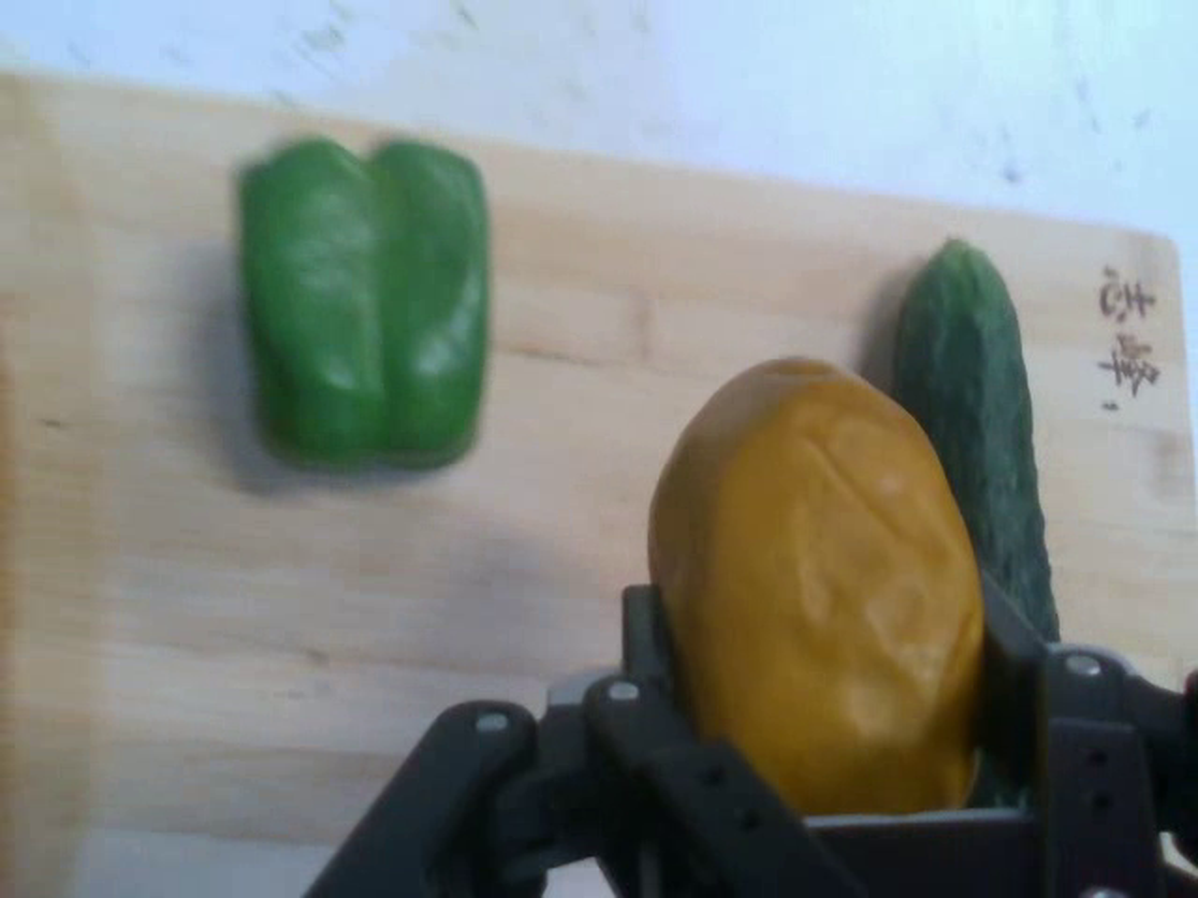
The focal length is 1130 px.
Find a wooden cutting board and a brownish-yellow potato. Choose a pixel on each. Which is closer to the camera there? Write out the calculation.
Wooden cutting board: pixel (169, 620), depth ≈ 31.0 cm
Brownish-yellow potato: pixel (818, 580), depth ≈ 15.0 cm
Compare the depths: 15.0 < 31.0
Answer: brownish-yellow potato
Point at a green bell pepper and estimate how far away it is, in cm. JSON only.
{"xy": [371, 302], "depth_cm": 28.3}
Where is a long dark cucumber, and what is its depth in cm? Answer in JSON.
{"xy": [974, 429], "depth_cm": 31.7}
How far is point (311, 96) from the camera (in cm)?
35.4
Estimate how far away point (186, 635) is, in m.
0.310
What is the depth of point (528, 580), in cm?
32.7
